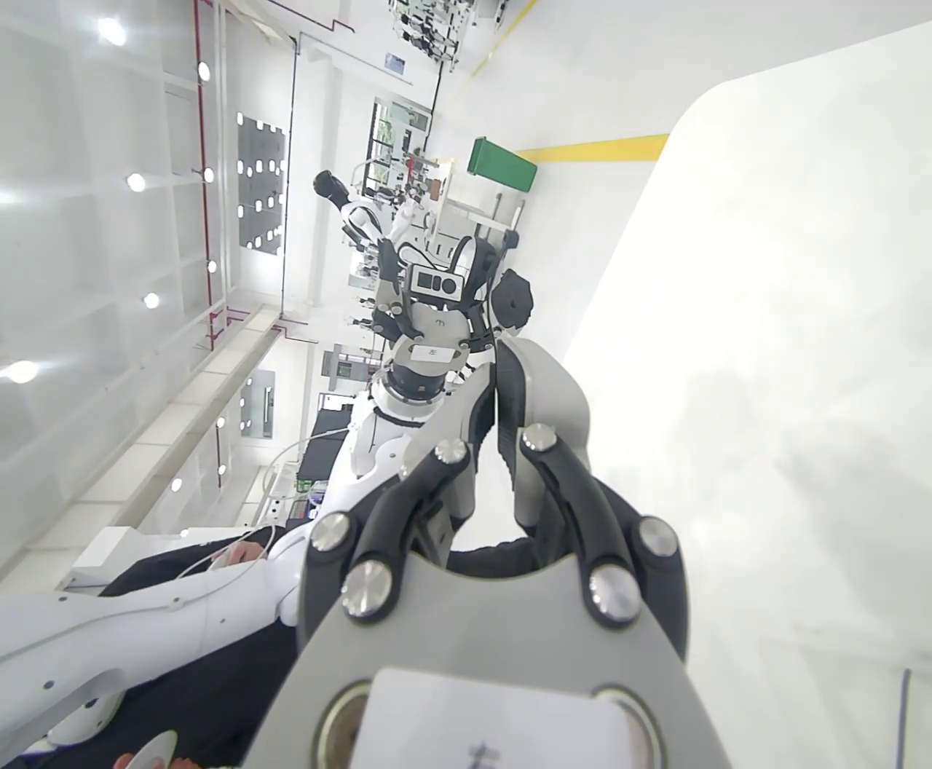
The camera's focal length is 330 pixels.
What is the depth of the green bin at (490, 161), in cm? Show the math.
Real span ≈ 48.0 cm
Edge pixels: (471, 153), (534, 175)
Apparent span = sqrt((534 - 471)^2 + (175 - 153)^2) = 67 px
Distance from the camera = focal length * real span / apparent span = 330 * 48.0 / 67 = 236.4 cm
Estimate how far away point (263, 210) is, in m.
6.102
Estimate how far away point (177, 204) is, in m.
4.992
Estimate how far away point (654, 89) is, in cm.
142.4
